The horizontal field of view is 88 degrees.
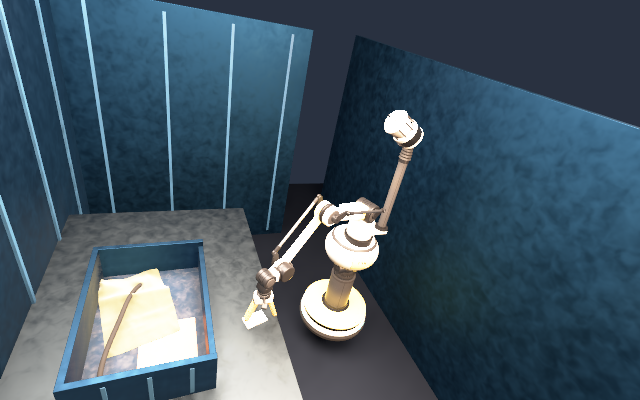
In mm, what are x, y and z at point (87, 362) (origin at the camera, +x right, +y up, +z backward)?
(-920, -643, -1312)

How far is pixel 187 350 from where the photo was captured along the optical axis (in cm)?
142.3

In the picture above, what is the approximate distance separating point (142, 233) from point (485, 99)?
6.932 ft

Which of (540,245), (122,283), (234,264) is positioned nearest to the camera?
(540,245)

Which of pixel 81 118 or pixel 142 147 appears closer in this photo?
pixel 81 118

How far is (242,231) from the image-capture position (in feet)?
7.34

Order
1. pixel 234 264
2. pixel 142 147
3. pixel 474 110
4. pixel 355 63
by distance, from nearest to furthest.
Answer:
1. pixel 474 110
2. pixel 234 264
3. pixel 142 147
4. pixel 355 63

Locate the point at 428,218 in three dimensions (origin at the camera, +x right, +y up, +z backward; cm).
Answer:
(70.8, -12.1, -216.3)

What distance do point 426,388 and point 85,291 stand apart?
2.05 m

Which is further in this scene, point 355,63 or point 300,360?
point 355,63

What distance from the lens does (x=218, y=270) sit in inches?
74.50

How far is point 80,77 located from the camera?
207.9 centimetres

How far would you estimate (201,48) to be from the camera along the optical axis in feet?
7.31

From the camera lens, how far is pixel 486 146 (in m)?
1.74

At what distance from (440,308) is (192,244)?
1.54 m

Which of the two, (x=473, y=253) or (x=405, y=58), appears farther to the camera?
(x=405, y=58)

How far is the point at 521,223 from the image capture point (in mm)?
1579

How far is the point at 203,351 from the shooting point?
1441 mm

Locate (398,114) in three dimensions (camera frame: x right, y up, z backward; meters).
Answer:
(0.402, 0.438, -1.698)

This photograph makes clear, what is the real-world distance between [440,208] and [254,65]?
5.363 ft

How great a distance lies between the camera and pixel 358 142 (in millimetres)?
2959

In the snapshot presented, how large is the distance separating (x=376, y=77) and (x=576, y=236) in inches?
72.03

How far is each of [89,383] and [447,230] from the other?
1.84 metres
